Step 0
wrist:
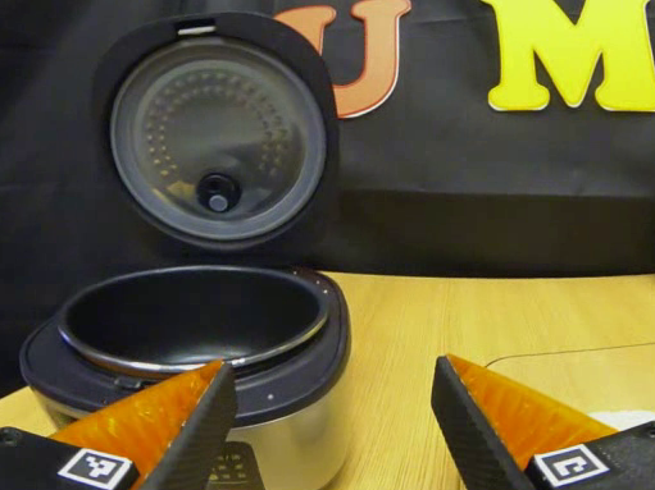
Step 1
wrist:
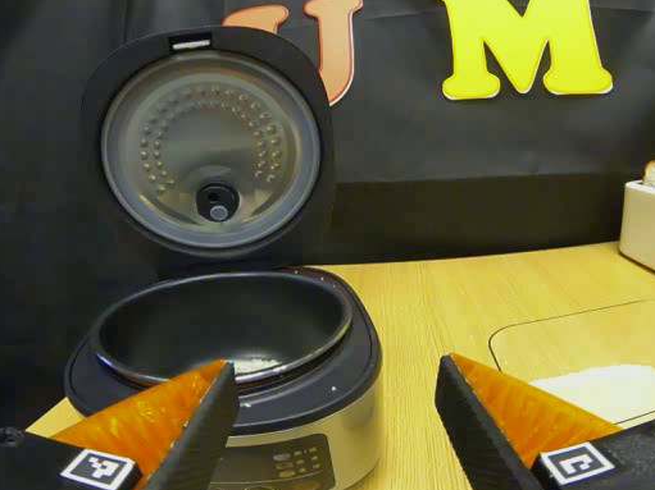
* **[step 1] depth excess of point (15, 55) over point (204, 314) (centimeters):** 22.7
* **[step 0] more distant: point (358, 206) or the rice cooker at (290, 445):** point (358, 206)
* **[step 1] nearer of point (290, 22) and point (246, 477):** point (246, 477)
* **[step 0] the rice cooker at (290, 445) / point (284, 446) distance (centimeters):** 0.4
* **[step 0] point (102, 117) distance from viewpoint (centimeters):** 29.4
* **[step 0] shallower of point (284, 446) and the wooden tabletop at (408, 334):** point (284, 446)
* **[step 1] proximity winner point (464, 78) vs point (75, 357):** point (75, 357)
